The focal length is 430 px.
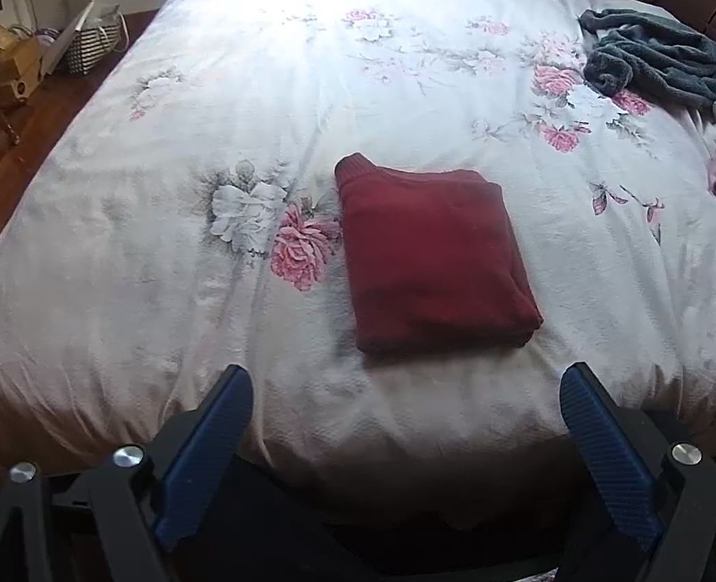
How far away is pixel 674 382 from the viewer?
47.6cm

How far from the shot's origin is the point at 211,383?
483 millimetres

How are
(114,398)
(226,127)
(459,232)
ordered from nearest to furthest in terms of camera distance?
1. (114,398)
2. (459,232)
3. (226,127)

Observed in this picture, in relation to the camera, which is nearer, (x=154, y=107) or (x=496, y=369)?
(x=496, y=369)

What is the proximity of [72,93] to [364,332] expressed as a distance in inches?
89.30

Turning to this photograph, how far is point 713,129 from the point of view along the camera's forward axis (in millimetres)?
758

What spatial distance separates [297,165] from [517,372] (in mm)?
473

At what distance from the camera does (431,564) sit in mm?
680

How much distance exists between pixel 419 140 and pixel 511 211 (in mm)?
232

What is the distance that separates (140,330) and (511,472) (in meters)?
0.53

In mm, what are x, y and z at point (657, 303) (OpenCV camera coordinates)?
(465, 31, 539)

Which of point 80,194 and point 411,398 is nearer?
point 411,398

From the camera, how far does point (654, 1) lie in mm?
1201

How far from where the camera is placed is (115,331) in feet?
1.65

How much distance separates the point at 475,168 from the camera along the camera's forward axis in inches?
27.69

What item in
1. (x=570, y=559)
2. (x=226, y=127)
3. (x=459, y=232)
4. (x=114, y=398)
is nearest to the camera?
(x=570, y=559)

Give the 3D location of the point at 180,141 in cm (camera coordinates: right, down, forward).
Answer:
(-34.4, -27.0, 71.2)

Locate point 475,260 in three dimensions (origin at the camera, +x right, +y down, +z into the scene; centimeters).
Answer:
(15.3, -3.9, 53.6)

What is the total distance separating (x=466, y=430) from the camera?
1.549 feet

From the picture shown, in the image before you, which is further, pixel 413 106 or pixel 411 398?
pixel 413 106

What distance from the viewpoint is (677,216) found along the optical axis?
0.64 m

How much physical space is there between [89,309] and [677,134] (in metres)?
1.27

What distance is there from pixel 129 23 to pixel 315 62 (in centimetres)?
193.1
